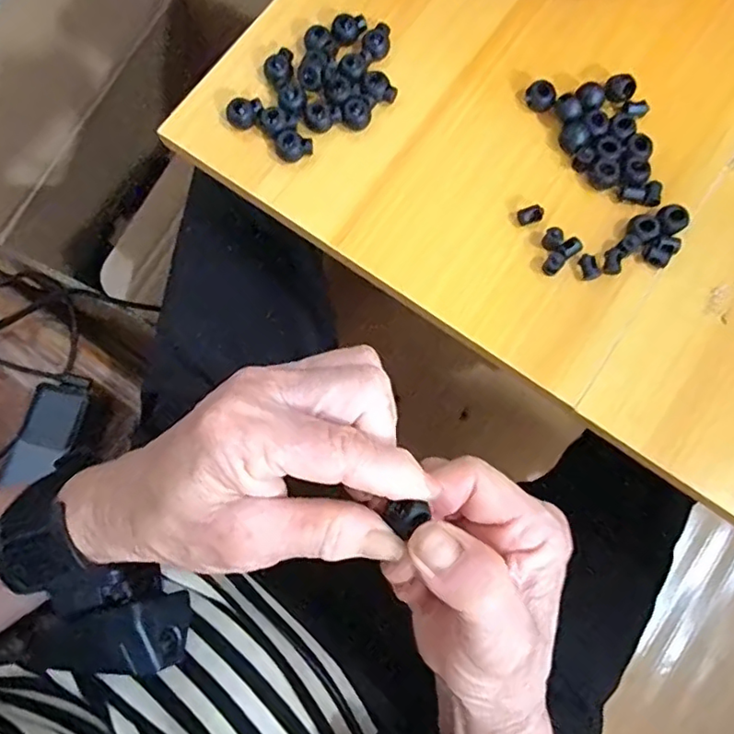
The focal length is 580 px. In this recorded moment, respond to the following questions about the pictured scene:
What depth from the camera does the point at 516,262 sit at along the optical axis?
1.105 ft

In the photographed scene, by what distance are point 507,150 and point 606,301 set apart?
0.11 metres

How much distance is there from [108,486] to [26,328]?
1.508 ft

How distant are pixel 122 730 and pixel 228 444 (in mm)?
156

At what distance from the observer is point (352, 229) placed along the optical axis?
13.44 inches

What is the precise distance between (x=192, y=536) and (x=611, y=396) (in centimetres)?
22.9

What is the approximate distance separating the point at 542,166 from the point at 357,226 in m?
0.12

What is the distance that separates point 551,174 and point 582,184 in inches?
0.76

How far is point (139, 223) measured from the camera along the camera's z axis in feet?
1.94

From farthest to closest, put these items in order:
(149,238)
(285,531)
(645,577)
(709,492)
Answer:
(149,238), (645,577), (709,492), (285,531)

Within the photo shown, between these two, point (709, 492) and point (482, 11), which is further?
point (482, 11)

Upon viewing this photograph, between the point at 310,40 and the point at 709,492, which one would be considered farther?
the point at 310,40

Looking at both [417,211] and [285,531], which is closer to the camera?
[285,531]

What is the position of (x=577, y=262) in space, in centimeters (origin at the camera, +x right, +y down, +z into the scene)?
(12.1, -6.0, 33.4)

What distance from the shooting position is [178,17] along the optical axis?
76.1cm

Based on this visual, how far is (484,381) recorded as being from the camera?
0.33 meters

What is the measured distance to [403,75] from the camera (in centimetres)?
36.2

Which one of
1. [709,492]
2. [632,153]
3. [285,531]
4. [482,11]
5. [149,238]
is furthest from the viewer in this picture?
[149,238]

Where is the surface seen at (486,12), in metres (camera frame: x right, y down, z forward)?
(0.077, -0.229, 0.376)

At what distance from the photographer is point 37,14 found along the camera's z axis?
22.83 inches

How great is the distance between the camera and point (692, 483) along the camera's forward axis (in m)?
0.31

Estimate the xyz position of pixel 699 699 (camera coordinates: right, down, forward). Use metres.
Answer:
(0.423, 0.423, 0.744)

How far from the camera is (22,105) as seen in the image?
0.62m
